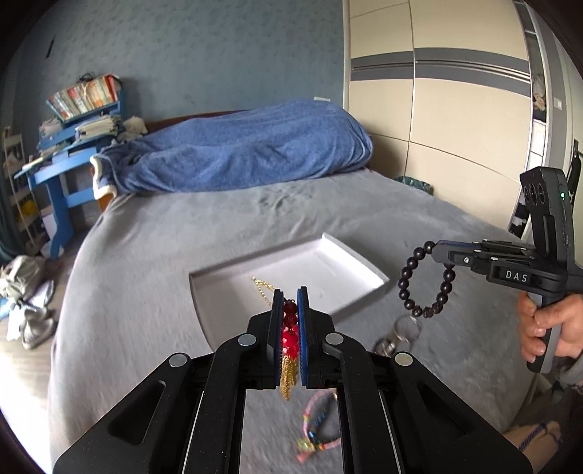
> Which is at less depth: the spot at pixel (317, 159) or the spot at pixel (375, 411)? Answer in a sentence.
Of the spot at pixel (317, 159) and the spot at pixel (375, 411), the lower depth value goes to the spot at pixel (375, 411).
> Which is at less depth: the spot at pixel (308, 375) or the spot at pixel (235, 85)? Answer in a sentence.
Of the spot at pixel (308, 375) and the spot at pixel (235, 85), the lower depth value goes to the spot at pixel (308, 375).
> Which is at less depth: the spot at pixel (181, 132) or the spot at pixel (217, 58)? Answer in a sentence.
Of the spot at pixel (181, 132) and the spot at pixel (217, 58), the lower depth value goes to the spot at pixel (181, 132).
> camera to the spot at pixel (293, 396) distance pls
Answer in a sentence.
From the lens, the spot at pixel (293, 396) is about 21.8cm away.
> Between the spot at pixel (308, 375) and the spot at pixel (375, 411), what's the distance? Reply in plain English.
Straight-line distance, the spot at pixel (308, 375) to the spot at pixel (375, 411): 2.6cm.
